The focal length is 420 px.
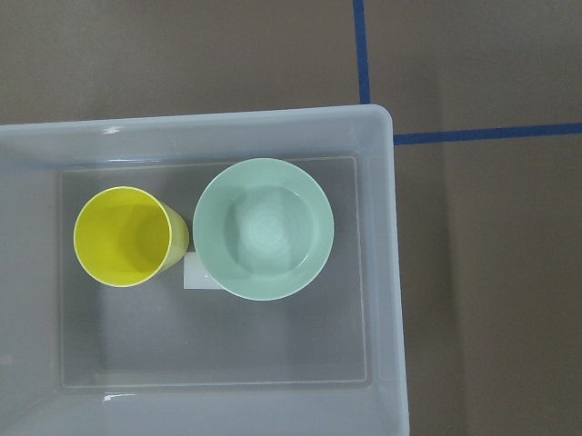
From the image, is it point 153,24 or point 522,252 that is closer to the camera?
point 522,252

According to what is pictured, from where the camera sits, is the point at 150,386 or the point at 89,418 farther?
the point at 150,386

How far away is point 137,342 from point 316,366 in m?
0.169

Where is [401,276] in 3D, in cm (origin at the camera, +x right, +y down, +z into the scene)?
(10.3, 5.2, 39.5)

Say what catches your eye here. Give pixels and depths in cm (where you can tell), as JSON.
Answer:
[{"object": "yellow cup", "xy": [123, 236], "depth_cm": 38.1}, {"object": "mint-green bowl", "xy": [265, 240], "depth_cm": 40.0}, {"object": "frosted-white box", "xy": [381, 273]}]

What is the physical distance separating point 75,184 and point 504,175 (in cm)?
41.1

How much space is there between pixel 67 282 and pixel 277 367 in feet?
0.714

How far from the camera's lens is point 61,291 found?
407 millimetres

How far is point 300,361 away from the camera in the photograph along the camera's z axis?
0.392m

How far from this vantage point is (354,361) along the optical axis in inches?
15.38

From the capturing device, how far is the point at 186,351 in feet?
1.303

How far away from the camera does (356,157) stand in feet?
1.318

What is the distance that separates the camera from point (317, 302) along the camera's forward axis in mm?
397

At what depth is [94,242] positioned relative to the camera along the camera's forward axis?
0.351 metres

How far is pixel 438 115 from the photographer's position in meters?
0.403

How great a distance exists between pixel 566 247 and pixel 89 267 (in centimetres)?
41.9

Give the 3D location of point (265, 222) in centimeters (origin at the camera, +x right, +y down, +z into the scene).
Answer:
(-2.5, 0.1, 40.1)
